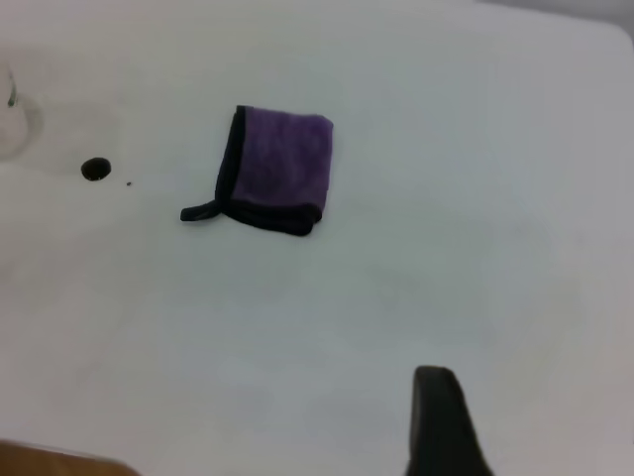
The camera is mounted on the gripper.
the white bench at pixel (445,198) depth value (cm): 59.5
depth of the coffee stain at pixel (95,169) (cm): 58.1
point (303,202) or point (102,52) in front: point (303,202)
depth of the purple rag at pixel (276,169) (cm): 58.1
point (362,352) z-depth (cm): 51.4
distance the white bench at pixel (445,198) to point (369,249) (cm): 9.8
